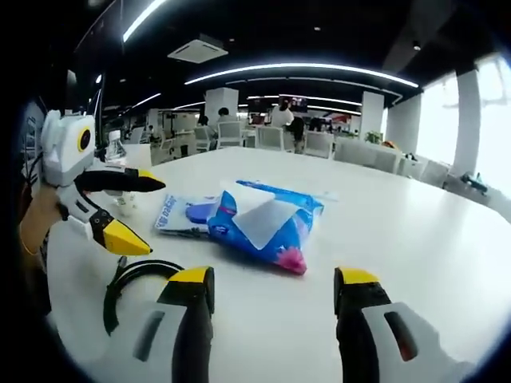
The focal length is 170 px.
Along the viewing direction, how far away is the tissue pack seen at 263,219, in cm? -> 19.2
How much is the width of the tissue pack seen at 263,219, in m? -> 0.122
